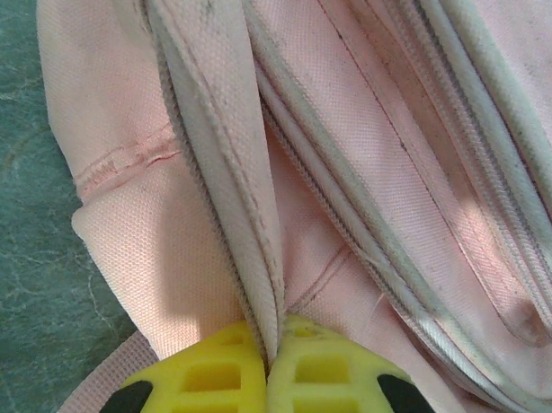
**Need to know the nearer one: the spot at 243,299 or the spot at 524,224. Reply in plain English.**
When the spot at 243,299 and the spot at 524,224 are compared by distance to the camera, the closer is the spot at 243,299.

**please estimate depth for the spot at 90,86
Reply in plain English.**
The camera sees the spot at 90,86 at a depth of 3.6 inches.

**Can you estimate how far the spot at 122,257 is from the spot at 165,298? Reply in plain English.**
The spot at 165,298 and the spot at 122,257 are 0.6 inches apart.

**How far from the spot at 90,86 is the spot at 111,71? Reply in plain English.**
The spot at 90,86 lies at a distance from the spot at 111,71 of about 0.3 inches.

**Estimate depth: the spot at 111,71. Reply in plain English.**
Seen from the camera, the spot at 111,71 lies at a depth of 3.6 inches.

